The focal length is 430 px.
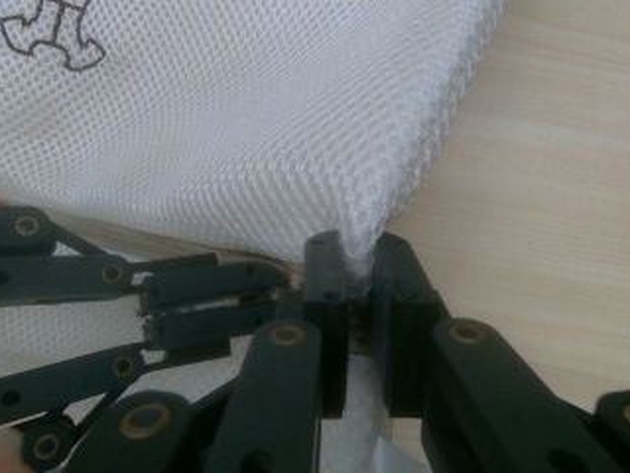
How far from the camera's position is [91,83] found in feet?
0.583

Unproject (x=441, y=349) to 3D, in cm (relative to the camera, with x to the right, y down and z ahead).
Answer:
(2.0, 1.8, 6.6)

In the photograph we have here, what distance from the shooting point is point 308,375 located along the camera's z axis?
0.201 ft

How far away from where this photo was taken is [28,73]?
0.569 feet

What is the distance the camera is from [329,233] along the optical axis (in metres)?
0.098

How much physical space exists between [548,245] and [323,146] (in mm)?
126

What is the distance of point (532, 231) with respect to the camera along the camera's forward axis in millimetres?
181

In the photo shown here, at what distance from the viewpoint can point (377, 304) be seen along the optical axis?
8.7 centimetres

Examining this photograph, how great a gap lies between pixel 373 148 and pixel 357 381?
0.175ft

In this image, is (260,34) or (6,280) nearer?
(6,280)

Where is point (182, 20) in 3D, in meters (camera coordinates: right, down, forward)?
(-0.055, -0.090, 0.177)

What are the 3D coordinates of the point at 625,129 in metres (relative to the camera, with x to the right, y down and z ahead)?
(0.128, -0.044, 0.175)

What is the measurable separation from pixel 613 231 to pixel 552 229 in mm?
24

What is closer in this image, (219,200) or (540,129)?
(219,200)

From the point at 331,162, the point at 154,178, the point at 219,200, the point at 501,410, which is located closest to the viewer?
the point at 501,410

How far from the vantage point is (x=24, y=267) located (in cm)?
10.2

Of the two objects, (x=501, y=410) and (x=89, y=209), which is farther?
(x=89, y=209)

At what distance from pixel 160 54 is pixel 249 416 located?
6.59 inches

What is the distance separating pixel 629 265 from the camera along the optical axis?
0.176 metres

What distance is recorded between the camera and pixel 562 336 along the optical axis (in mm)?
180

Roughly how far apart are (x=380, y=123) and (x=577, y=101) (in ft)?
0.411

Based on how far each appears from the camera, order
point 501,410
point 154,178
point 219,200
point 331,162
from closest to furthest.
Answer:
point 501,410, point 331,162, point 219,200, point 154,178

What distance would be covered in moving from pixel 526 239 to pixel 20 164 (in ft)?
0.690
